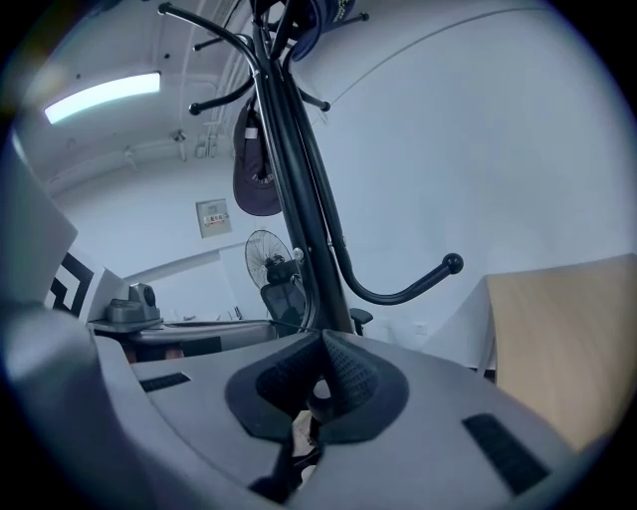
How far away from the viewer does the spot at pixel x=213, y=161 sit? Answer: 1.979 m
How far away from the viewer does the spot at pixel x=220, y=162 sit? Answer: 2.048 m
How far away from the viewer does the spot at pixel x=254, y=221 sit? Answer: 2.376 m
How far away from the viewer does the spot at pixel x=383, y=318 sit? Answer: 1.182 m
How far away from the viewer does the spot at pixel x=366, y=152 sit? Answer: 0.889 m
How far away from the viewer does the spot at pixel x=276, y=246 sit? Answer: 1.670 m
